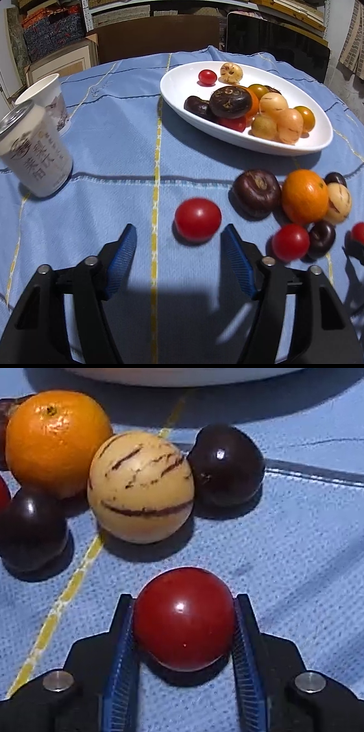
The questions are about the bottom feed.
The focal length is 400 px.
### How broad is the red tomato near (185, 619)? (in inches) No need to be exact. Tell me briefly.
Around 1 inch across.

